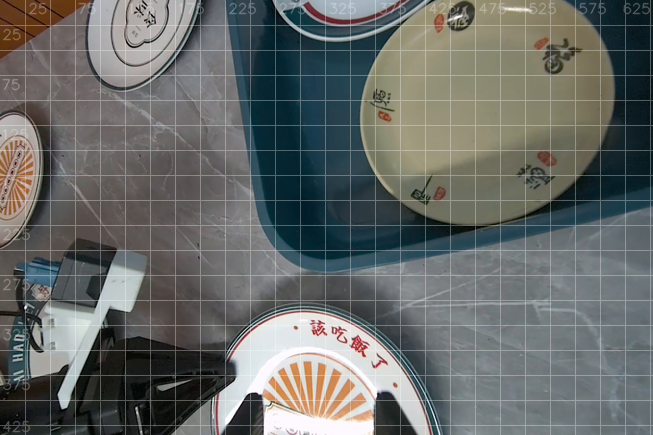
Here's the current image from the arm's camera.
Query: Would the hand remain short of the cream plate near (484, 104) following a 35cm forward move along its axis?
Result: no
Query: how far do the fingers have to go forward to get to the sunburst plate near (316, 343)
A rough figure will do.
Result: 13cm
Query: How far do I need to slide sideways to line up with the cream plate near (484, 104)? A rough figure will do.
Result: 12cm right
